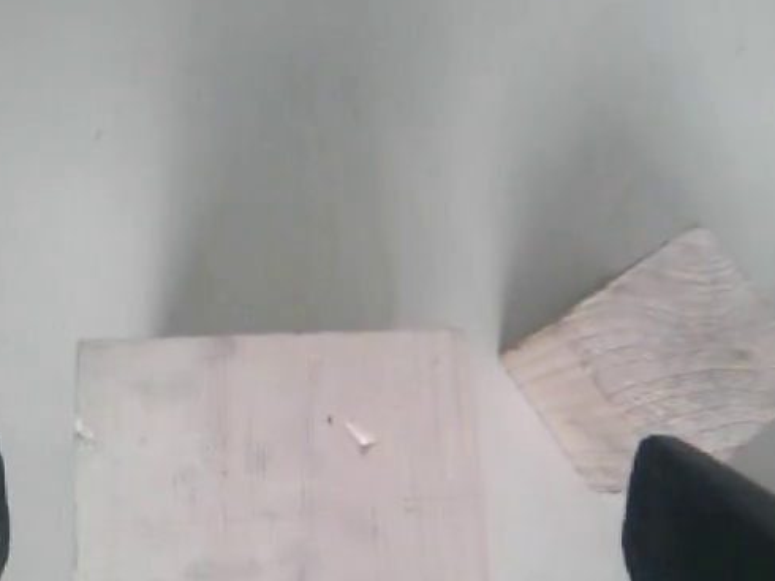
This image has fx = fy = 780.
Q1. Please estimate the fingertips' distance from the smaller block.
A1. 11.2 cm.

